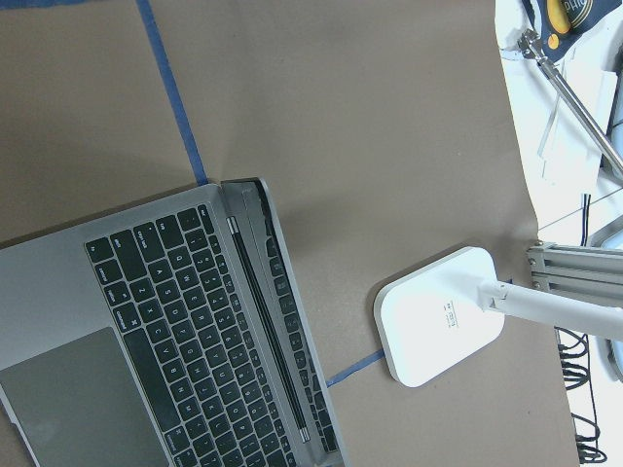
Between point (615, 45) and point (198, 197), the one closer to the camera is point (198, 197).
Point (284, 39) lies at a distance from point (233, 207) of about 171 mm.
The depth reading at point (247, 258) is 422 mm.
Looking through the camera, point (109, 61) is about 368 mm away.
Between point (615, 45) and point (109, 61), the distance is 876 mm.
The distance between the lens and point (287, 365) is 444 mm.
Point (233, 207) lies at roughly 413 mm from the camera.
